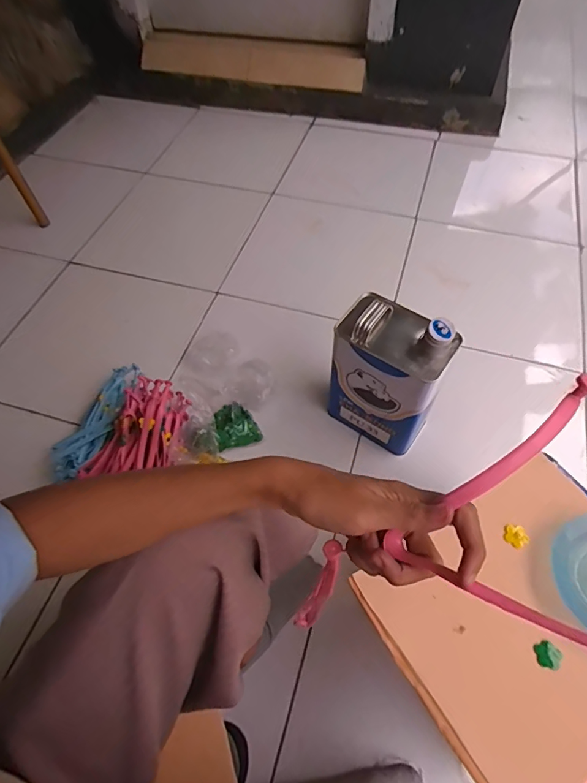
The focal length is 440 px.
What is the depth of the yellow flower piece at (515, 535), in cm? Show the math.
Opposite edges: (502, 536), (528, 536)
Real size ≈ 2.8 cm
Apparent size = 528 - 502 = 26 px
Depth = focal length * real size / apparent size = 440 * 2.8 / 26 = 47.4 cm
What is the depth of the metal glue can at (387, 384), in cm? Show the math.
Opposite edges: (443, 319), (383, 448)
Real size ≈ 23.6 cm
Apparent size = sqrt((443 - 383)^2 + (448 - 319)^2) = 142 px
Depth = focal length * real size / apparent size = 440 * 23.6 / 142 = 73.1 cm
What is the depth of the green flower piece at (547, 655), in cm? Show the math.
Opposite edges: (547, 640), (547, 669)
Real size ≈ 2.8 cm
Apparent size = 669 - 640 = 29 px
Depth = focal length * real size / apparent size = 440 * 2.8 / 29 = 42.5 cm
